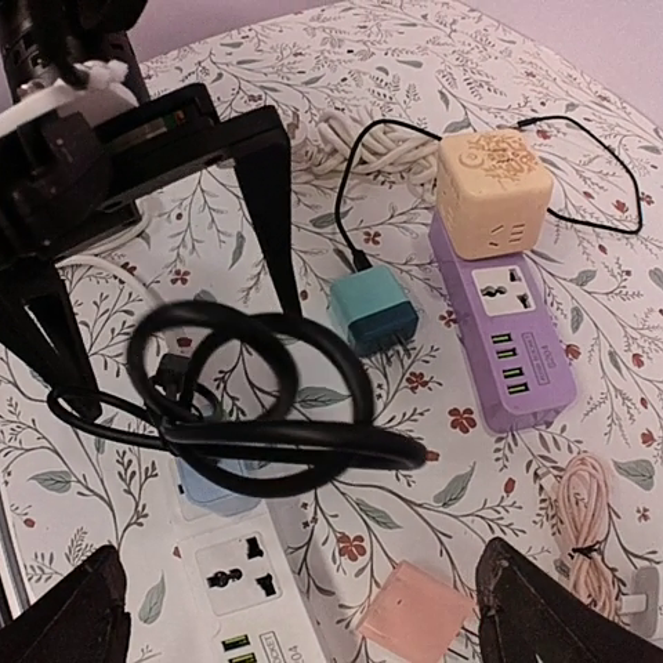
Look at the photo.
Prompt: Check the distance from my fingertips to the tan cube at (493, 185). A rough figure will do.
Response: ~0.21 meters.

Prompt: Which one is closer to the fingertips here, the plug at (373, 314) or the pink cube at (417, 613)?
Response: The pink cube.

